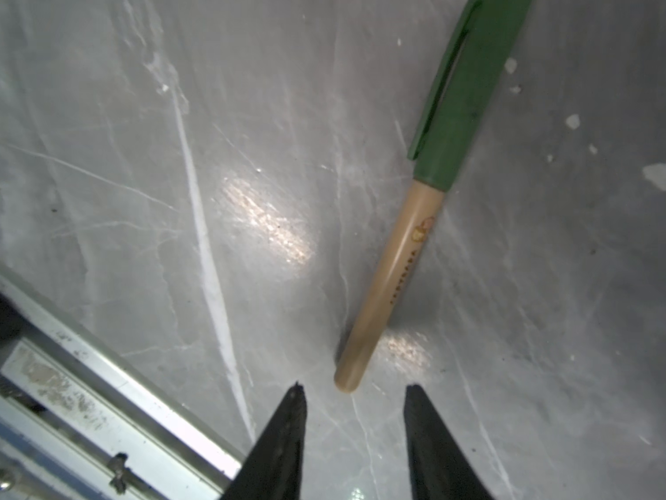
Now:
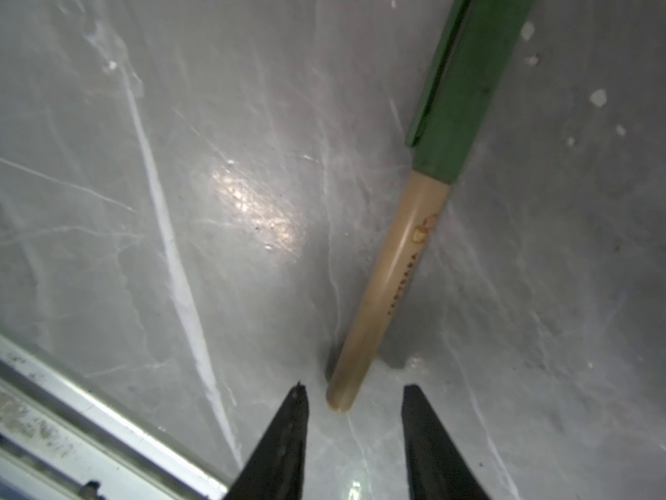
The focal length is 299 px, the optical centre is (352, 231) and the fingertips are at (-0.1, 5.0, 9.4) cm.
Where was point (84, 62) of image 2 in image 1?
[142, 85]
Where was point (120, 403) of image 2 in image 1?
[150, 382]
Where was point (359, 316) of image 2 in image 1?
[364, 306]
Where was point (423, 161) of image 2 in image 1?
[423, 172]
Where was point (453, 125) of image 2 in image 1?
[448, 142]
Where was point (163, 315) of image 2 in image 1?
[194, 302]
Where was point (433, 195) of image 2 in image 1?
[430, 200]
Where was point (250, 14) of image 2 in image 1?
[280, 48]
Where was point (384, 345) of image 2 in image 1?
[386, 334]
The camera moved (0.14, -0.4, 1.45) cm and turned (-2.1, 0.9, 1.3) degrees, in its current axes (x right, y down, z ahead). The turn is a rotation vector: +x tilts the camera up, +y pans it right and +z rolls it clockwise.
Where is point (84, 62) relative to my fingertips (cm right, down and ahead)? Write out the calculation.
In image 1: (142, 85)
Lens distortion: small
Without the rotation = (142, 85) rotated by (2.1, -0.9, -1.3) degrees = (127, 74)
Disparity in x = 127 - 84 = 43 px
Pixels from centre = 127 - 352 = -225 px
Depth = (focal length * move right - pixels from centre * move ahead) / disparity = (299 * 0.14 - (-225) * 1.45) / 43 = (41.86 - (-326.25)) / 43 = 368.11 / 43 = 8.6 cm
Right of the camera ~ -7.8 cm
Down from the camera ~ -4.6 cm
From the fingertips = (right, down, depth) - fingertips = (-7.8, -4.6, 8.6) - (-0.1, 5.0, 9.4) = (-7.7, -9.6, -0.8) cm
Between the fingers? no
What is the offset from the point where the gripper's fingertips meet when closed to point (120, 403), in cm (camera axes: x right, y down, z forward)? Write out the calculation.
In image 1: (150, 382)
Lens distortion: small
Without the rotation = (150, 382) rotated by (2.1, -0.9, -1.3) degrees = (150, 375)
Disparity in x = 150 - 120 = 30 px
Pixels from centre = 150 - 352 = -202 px
Depth = (focal length * move right - pixels from centre * move ahead) / disparity = (299 * 0.14 - (-202) * 1.45) / 30 = (41.86 - (-292.9)) / 30 = 334.76 / 30 = 11.2 cm
Right of the camera ~ -8.8 cm
Down from the camera ~ 6.1 cm
From the fingertips = (right, down, depth) - fingertips = (-8.8, 6.1, 11.2) - (-0.1, 5.0, 9.4) = (-8.7, 1.1, 1.8) cm
Between the fingers? no
